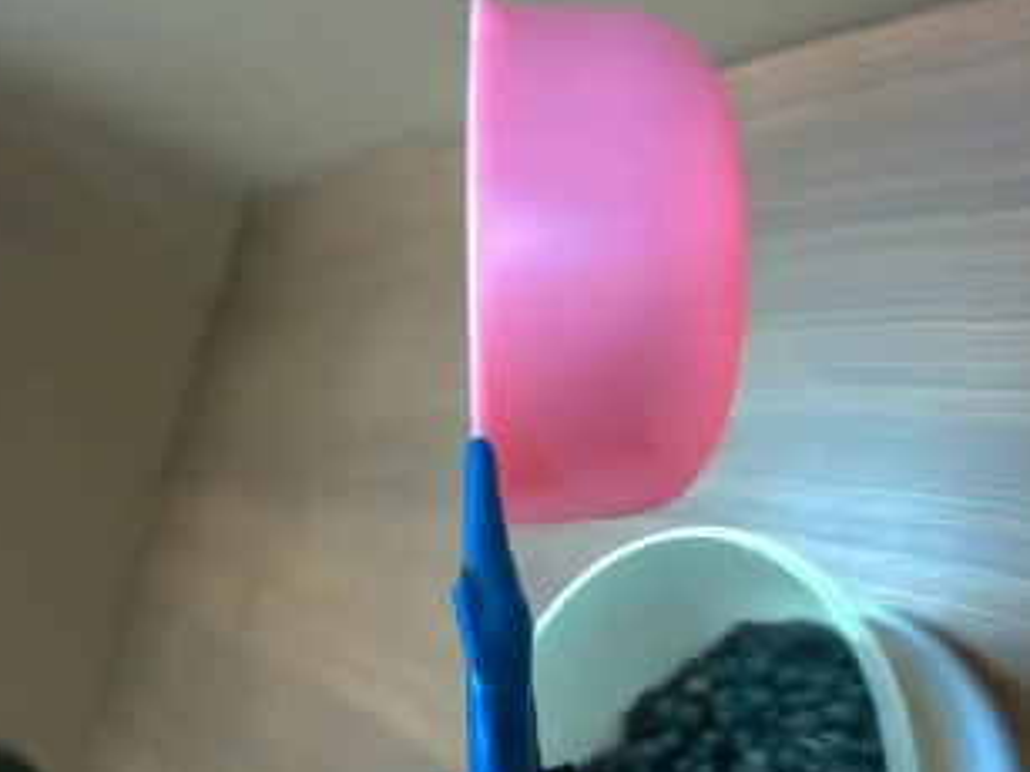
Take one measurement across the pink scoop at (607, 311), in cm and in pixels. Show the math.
Physical size: about 6.5 cm
Edges: (607, 11), (607, 515)
Size in the image = 515 - 11 = 504 px
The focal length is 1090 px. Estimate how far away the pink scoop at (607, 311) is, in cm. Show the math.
Distance = focal length * physical size / size in the image = 1090 * 6.5 / 504 = 14.1 cm
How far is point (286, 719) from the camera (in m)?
0.720
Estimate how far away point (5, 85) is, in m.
0.890
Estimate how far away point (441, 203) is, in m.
0.736
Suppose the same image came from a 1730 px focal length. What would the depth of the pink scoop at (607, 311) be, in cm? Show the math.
Distance = focal length * physical size / size in the image = 1730 * 6.5 / 504 = 22.3 cm
